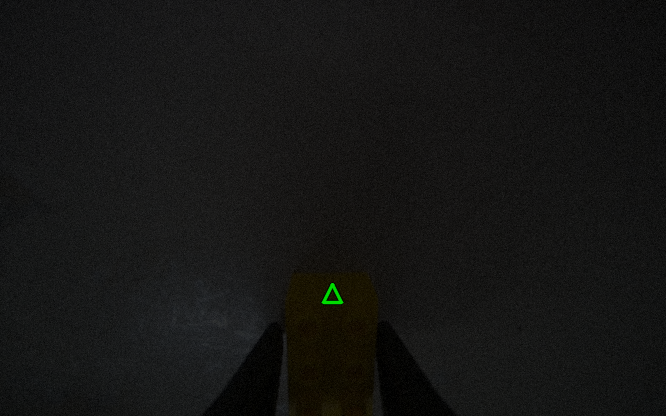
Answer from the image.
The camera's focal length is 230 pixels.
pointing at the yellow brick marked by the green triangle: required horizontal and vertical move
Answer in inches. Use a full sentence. To aim the arm at the yellow brick marked by the green triangle, jog it 0 inches to the right and 1 inch up.
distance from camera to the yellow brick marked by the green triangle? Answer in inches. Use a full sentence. The estimated depth of the yellow brick marked by the green triangle from the camera is 3 inches.
